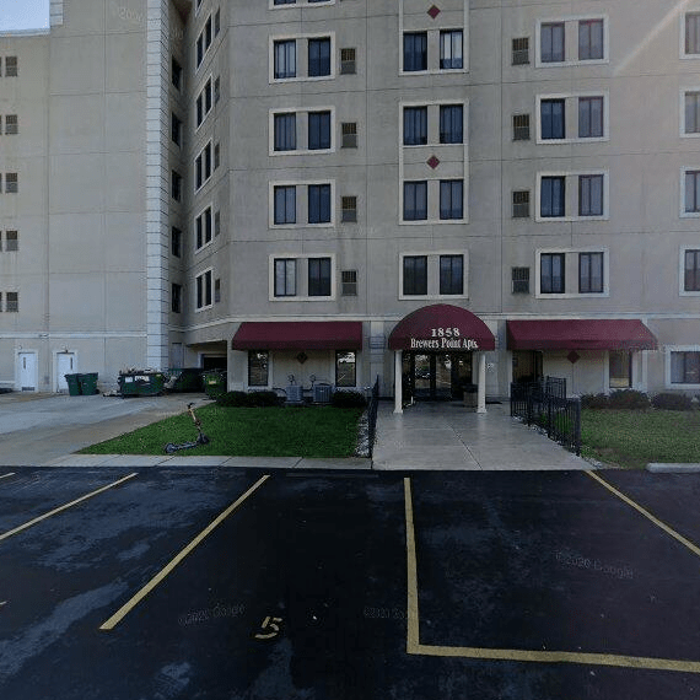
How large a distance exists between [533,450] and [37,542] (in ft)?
35.4

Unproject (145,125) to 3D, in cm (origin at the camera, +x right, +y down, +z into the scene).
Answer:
(-1286, -1410, 2810)

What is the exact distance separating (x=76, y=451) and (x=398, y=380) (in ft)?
39.5

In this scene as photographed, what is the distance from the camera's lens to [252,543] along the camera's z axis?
240 inches

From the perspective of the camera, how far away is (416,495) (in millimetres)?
8061

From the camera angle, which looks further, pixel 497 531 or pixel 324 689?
pixel 497 531

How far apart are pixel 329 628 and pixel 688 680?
307cm

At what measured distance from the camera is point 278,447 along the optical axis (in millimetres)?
11917

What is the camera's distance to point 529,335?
20.4 meters

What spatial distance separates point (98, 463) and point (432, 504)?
8.19 meters

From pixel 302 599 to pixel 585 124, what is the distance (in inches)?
985

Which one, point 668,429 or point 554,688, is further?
point 668,429

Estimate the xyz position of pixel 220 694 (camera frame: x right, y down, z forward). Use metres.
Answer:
(-1.02, 2.72, 3.36)

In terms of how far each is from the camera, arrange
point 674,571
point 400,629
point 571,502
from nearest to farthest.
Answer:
point 400,629 → point 674,571 → point 571,502

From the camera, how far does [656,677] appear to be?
3.42m

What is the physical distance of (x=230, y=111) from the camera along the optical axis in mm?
23433

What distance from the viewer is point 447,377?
2283 cm

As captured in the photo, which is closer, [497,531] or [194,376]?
[497,531]

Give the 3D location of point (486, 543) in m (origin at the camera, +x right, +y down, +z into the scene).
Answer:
(1.95, 2.75, 5.97)

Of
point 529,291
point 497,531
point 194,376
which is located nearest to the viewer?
point 497,531

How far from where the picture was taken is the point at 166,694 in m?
3.39

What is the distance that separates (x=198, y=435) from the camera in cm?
1340

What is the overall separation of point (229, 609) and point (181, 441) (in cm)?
901
